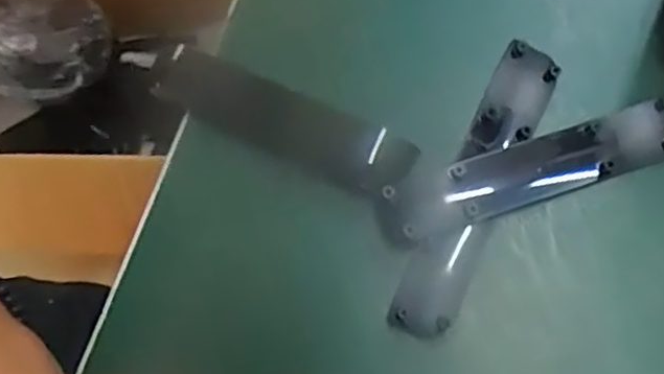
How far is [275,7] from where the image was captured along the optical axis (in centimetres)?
32.7

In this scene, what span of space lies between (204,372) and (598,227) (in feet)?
0.463

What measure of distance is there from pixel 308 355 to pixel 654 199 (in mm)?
128

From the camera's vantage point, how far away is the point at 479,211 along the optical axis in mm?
229

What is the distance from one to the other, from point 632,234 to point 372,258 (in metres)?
0.088

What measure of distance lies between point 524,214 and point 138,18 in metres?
0.926

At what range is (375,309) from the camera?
237 millimetres

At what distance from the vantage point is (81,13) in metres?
1.019

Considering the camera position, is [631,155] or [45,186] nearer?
[631,155]

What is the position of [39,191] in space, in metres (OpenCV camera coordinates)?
(-0.328, 0.006, 0.814)

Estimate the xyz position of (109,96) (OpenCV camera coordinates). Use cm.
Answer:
(-32.5, -13.2, 106.1)

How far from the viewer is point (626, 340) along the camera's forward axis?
0.226 m

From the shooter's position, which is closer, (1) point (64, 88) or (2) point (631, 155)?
(2) point (631, 155)

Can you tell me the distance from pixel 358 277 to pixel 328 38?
151mm

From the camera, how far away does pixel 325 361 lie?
0.774 ft

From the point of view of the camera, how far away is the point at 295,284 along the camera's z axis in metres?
0.243

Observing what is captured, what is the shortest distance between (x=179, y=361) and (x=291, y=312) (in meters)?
0.041

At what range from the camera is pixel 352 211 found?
0.243 metres

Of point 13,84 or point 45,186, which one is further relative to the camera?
point 13,84

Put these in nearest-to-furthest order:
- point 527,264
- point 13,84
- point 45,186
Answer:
point 527,264, point 45,186, point 13,84

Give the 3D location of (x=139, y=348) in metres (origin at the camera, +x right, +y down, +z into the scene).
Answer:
(-0.065, 0.055, 0.241)

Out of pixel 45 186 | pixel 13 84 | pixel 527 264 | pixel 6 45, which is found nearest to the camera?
pixel 527 264

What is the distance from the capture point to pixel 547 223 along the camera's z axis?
23.2 cm
